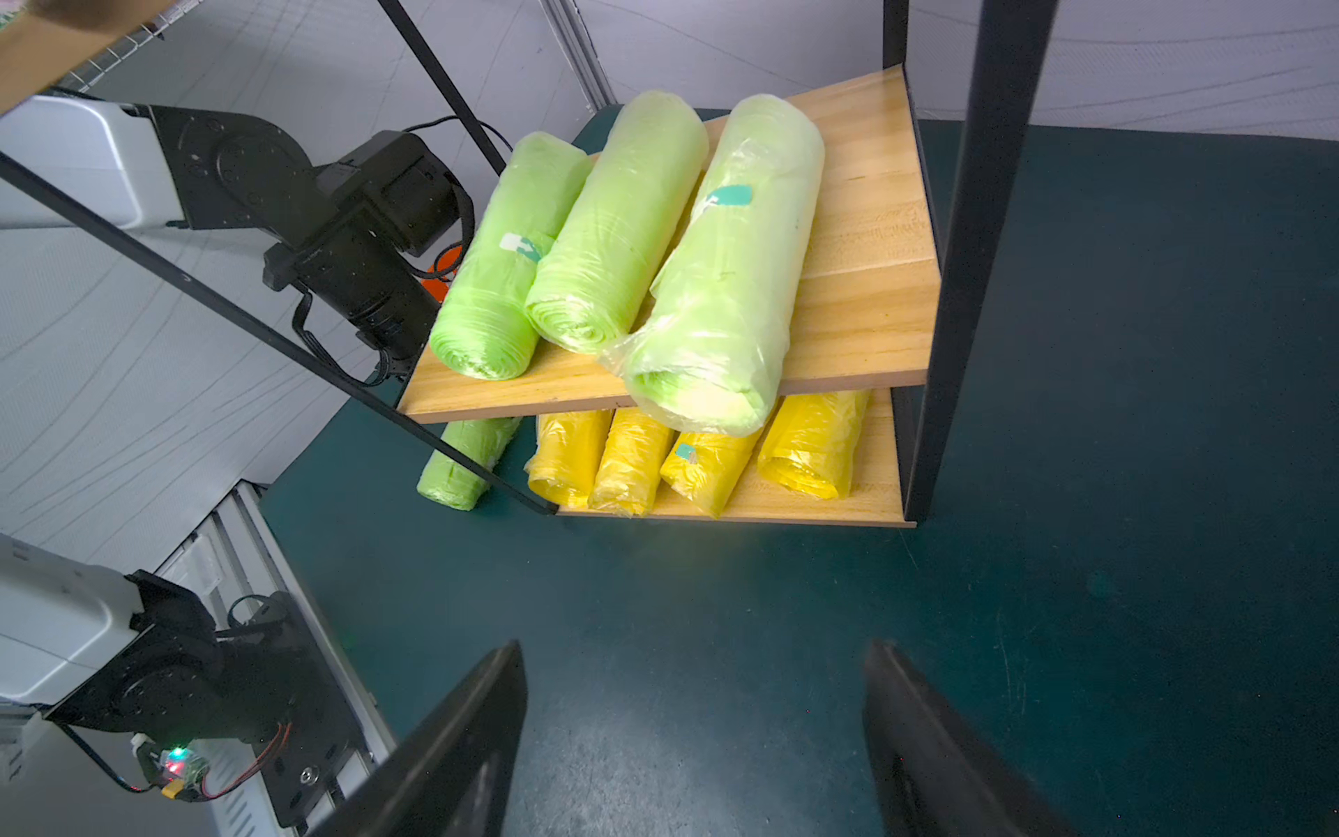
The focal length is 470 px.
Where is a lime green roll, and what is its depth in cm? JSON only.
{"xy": [699, 361], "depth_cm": 16.6}
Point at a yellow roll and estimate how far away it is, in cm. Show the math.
Location: (639, 437)
Endpoints: (603, 455), (659, 471)
Size in the image = √((659 − 603)² + (471 − 455)²) = 58 px
True size ≈ 4.4 cm
Distance from the camera = focal length × true size ÷ size in the image = 470 × 4.4 ÷ 58 = 35.7 cm
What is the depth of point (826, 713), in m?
0.283
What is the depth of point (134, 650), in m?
0.306
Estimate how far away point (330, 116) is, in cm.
55.1
